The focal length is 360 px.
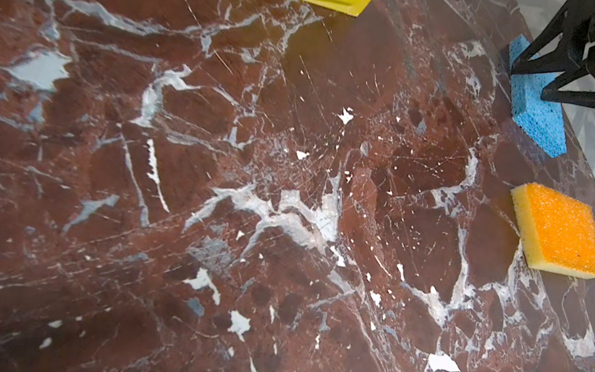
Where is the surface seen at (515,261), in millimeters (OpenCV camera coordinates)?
(185, 60, 287)

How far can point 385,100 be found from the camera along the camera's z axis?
271 mm

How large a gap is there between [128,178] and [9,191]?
0.04 meters

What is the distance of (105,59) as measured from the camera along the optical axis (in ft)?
0.57

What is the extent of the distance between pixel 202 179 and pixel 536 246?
27.8 centimetres

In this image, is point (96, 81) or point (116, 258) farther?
point (96, 81)

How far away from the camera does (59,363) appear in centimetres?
12.3

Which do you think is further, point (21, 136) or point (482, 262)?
point (482, 262)

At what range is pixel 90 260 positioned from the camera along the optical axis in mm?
139

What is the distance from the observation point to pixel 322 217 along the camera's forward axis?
7.91 inches

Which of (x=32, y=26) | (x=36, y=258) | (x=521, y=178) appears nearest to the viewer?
(x=36, y=258)

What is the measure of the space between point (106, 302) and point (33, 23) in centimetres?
11.1

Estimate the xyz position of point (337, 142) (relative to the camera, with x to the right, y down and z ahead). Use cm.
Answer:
(2.6, -2.4, 22.9)

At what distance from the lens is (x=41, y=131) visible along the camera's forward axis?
0.15 meters

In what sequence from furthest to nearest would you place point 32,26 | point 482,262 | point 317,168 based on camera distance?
point 482,262 > point 317,168 > point 32,26

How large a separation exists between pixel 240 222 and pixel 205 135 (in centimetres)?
4.3

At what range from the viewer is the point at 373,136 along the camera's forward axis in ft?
0.82

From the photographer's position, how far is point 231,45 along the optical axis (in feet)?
0.70

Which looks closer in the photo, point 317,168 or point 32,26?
point 32,26

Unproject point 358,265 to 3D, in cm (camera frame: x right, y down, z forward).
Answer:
(3.5, 4.3, 20.1)

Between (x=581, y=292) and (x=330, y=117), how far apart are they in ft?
1.02

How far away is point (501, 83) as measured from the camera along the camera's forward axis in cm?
39.2

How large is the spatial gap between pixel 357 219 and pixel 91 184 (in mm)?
135
